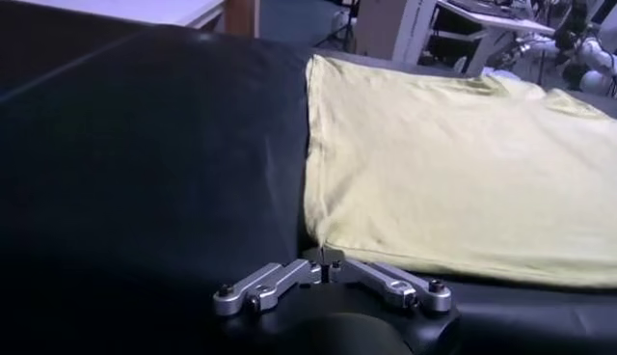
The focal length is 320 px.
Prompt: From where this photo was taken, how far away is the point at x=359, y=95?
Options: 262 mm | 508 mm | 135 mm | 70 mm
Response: 508 mm

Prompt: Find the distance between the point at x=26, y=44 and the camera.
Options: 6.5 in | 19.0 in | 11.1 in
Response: 19.0 in

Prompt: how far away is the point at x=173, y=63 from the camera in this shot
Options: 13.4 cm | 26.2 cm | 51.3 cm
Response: 51.3 cm

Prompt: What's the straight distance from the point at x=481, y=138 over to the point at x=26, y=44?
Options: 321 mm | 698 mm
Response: 698 mm

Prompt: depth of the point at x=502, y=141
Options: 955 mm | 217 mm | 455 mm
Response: 455 mm

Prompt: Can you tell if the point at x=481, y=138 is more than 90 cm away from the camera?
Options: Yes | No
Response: No

